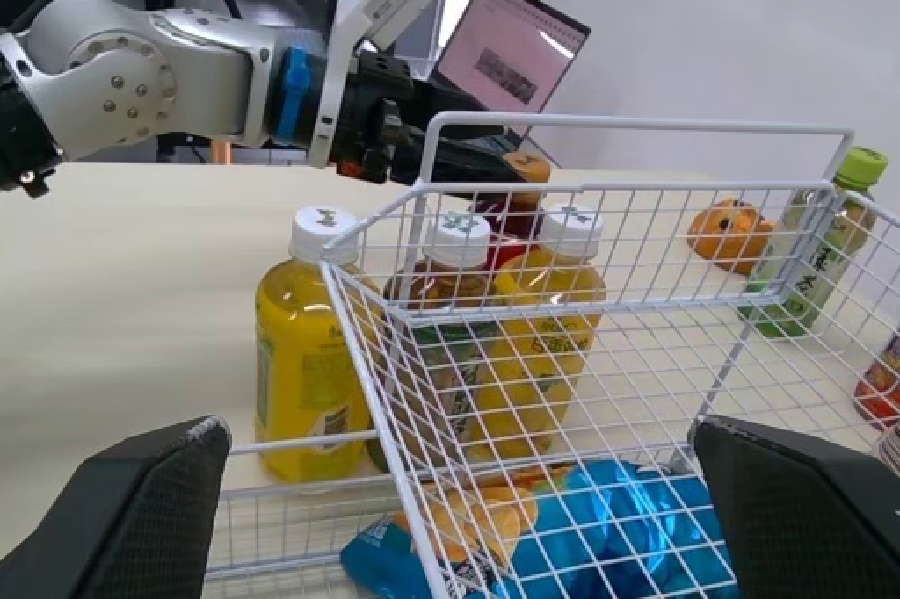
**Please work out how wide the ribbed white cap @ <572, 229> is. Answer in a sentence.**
It's about 1.1 in across.

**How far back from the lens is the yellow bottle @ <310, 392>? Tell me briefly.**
12.7 in or so.

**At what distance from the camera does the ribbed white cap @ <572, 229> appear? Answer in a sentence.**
The camera is 12.9 in from the ribbed white cap @ <572, 229>.

